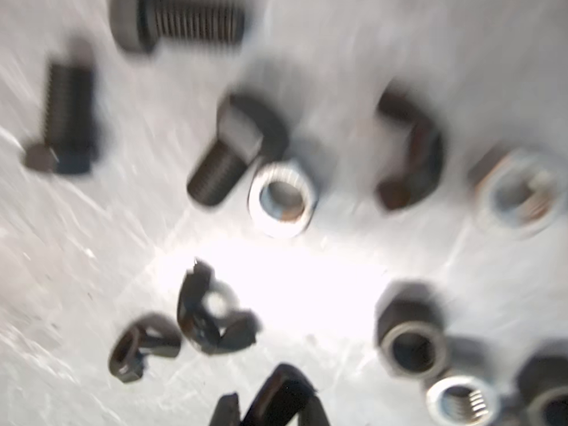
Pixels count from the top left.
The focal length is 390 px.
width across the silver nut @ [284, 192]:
25 mm
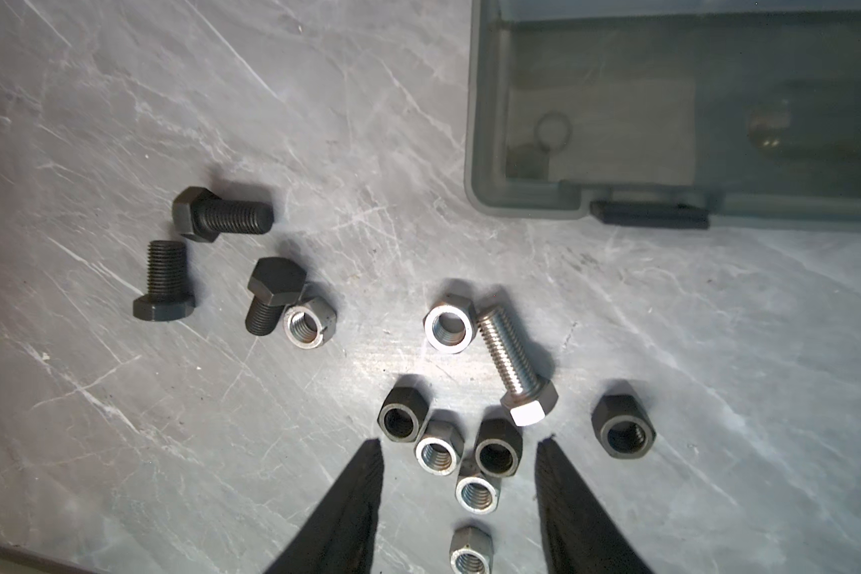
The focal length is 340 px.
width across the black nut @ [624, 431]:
24 mm
